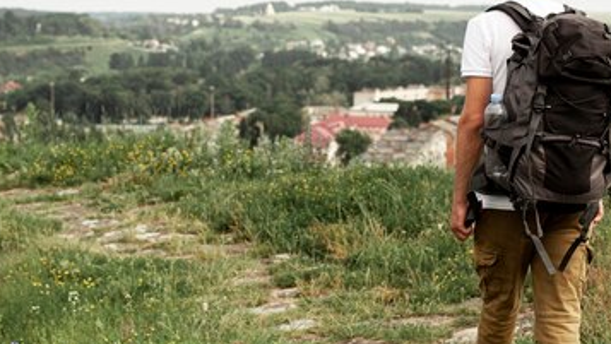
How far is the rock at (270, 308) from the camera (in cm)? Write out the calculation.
Endpoints: (249, 311), (296, 306)
True size ≈ 29.0 cm
Size in the image = √((296 - 249)² + (311 - 306)²) = 47 px
Focal length ≈ 940 px
Distance = focal length · true size / size in the image = 940 · 29.0 / 47 = 580.0 cm
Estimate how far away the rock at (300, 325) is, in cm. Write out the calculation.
Endpoints: (278, 328), (316, 322)
True size ≈ 22.2 cm
Size in the image = √((316 - 278)² + (328 - 322)²) = 38 px
Distance = focal length · true size / size in the image = 940 · 22.2 / 38 = 549.2 cm
